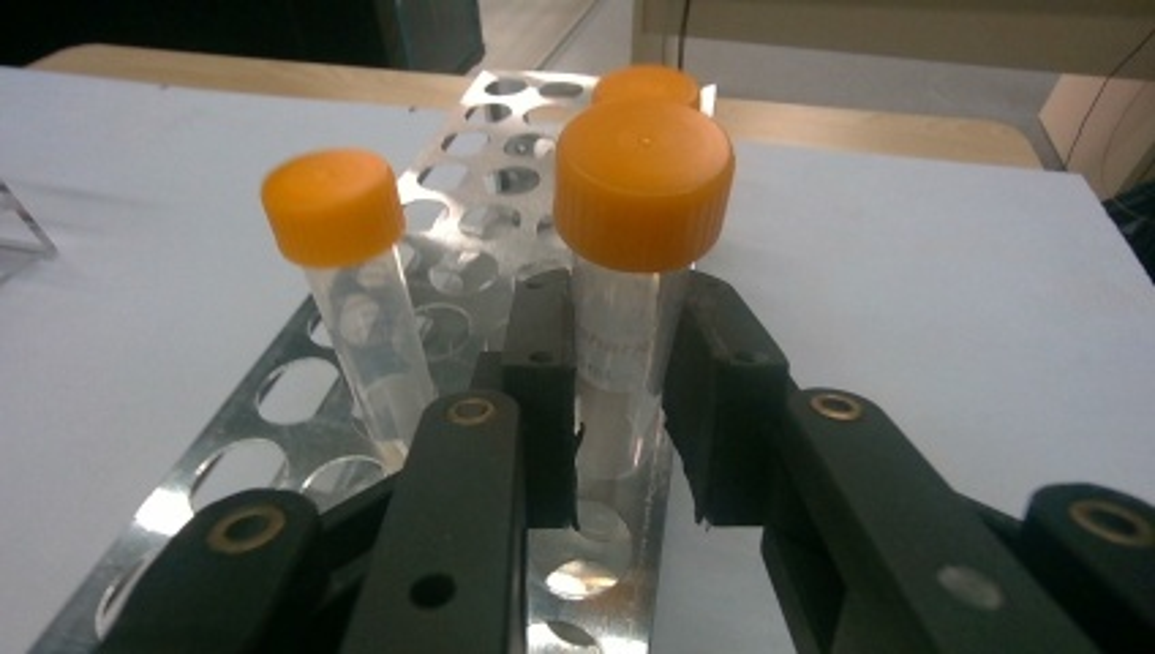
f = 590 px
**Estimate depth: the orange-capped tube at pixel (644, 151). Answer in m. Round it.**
0.06 m

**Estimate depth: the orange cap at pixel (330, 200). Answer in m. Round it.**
0.09 m

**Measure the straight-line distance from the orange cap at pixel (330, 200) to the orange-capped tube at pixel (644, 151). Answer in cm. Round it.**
6 cm

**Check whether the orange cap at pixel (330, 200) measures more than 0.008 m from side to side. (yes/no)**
yes

